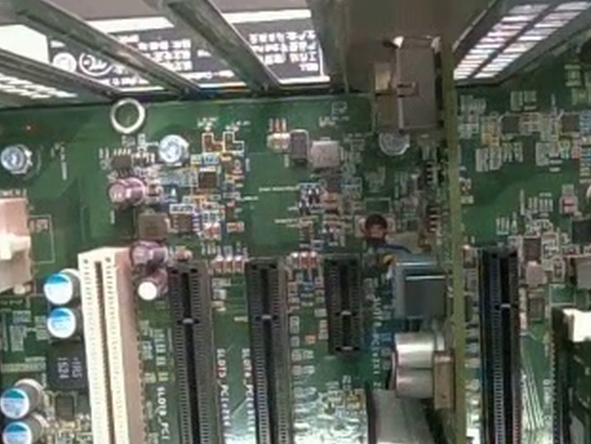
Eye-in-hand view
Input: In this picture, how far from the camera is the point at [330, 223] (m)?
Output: 0.20 m
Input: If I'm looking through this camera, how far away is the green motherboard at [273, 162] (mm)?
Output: 201 mm
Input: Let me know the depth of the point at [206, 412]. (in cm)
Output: 20 cm
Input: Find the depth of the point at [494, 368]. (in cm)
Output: 19 cm
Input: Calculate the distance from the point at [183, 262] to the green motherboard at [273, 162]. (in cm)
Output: 4 cm
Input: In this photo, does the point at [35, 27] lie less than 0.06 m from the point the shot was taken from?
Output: no
